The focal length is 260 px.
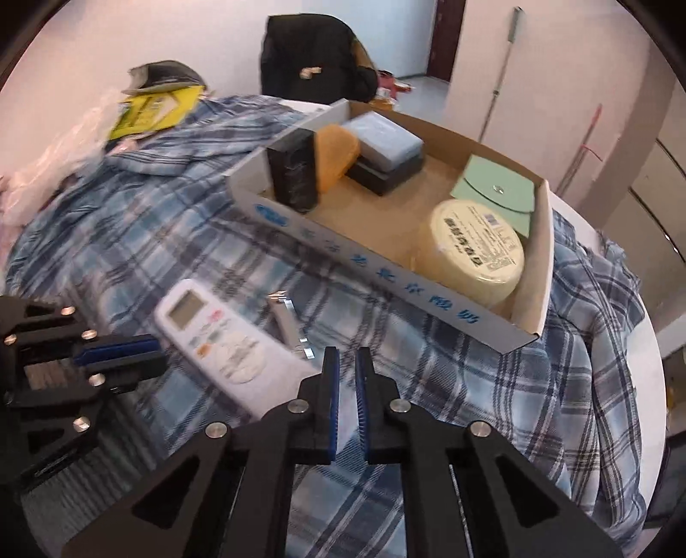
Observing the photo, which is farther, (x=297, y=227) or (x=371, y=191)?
(x=371, y=191)

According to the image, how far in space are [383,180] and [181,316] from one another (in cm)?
18.5

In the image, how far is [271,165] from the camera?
16.0cm

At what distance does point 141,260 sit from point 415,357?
0.23 meters

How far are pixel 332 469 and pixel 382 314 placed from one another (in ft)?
0.31

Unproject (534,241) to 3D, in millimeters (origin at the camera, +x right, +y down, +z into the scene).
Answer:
(163, -38, 178)

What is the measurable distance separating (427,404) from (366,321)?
6.3 centimetres

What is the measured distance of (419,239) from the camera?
0.501 feet

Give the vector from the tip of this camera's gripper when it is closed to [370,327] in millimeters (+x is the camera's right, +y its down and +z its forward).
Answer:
(16, -12, 31)

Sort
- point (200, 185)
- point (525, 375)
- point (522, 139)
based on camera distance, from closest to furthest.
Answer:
1. point (525, 375)
2. point (200, 185)
3. point (522, 139)

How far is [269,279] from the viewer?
0.18 meters

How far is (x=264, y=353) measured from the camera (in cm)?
13.4

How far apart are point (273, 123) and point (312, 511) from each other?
1.242ft

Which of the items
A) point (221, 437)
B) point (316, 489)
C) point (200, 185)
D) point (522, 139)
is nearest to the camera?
point (221, 437)

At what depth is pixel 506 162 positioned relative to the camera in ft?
0.68

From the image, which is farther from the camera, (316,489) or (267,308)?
(267,308)

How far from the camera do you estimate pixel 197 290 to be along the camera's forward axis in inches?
6.04

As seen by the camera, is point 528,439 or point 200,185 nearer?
point 528,439

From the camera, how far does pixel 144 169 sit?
0.23 metres

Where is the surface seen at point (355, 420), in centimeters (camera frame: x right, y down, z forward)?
(0.8, 7.3, 13.2)

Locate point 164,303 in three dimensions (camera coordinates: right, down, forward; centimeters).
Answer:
(-11.9, 1.1, 14.8)

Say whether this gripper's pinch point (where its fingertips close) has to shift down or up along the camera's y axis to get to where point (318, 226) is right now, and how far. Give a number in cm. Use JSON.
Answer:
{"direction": "up", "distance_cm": 7.3}

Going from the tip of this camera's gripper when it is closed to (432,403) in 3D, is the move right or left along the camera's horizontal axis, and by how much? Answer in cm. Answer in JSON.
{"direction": "right", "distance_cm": 5.2}

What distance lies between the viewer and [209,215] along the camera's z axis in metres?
0.21

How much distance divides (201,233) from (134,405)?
0.15 metres

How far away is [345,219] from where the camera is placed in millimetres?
206

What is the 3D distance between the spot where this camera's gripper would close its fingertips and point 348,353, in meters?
0.03
